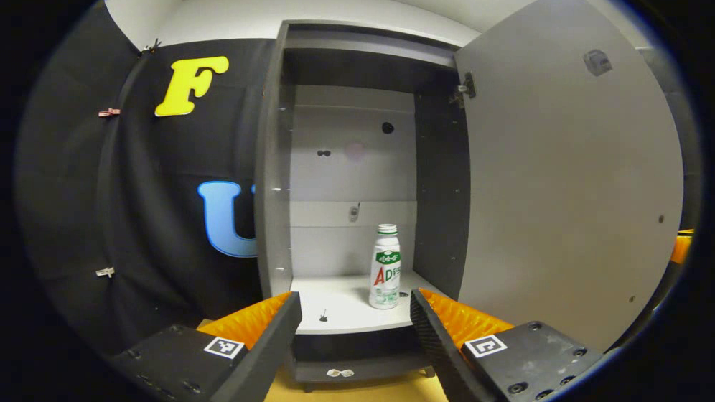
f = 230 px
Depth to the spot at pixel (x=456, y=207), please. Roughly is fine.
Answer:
Approximately 0.43 m
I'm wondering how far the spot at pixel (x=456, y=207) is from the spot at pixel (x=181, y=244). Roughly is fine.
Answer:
Approximately 0.83 m
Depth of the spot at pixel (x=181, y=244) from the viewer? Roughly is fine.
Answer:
Approximately 0.61 m
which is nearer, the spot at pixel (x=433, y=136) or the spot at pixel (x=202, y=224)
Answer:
The spot at pixel (x=433, y=136)
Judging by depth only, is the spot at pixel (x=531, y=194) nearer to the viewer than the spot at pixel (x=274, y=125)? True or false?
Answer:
True
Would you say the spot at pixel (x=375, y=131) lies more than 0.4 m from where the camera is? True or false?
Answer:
True
